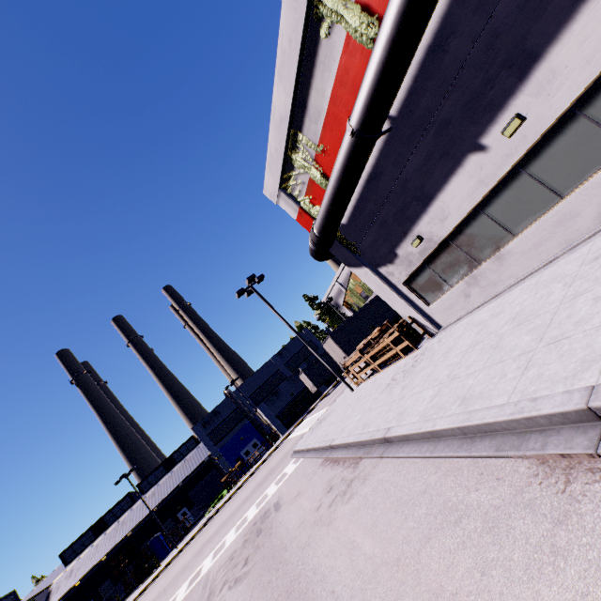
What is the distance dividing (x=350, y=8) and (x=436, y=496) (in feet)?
38.0

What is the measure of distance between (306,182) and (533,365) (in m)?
11.5

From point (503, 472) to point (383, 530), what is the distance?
2.27m

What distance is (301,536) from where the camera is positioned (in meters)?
7.48

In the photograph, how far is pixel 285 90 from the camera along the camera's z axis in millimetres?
11195

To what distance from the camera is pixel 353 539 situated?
5.41 meters

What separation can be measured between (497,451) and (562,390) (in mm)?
1155

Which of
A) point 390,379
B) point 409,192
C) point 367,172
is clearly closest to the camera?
point 409,192

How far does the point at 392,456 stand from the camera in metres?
6.74

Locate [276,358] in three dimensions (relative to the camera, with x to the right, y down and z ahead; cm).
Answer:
(-415, 1002, 5212)

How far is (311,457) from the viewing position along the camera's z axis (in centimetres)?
1414

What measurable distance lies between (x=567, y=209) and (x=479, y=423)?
6459mm

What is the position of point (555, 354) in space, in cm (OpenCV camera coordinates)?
(371, 79, 437)

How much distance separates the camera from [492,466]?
4027 mm

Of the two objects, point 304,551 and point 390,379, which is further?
point 390,379

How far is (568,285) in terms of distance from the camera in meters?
5.84

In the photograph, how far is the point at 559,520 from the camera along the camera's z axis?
277cm

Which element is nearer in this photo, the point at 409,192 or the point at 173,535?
the point at 409,192

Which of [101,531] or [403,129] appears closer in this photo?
[403,129]

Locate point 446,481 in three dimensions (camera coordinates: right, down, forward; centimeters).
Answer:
(222, 275, 457)

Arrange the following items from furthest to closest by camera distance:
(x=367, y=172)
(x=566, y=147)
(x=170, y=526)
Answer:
1. (x=170, y=526)
2. (x=367, y=172)
3. (x=566, y=147)

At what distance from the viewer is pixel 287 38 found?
9.91 meters

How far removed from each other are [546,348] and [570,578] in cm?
324
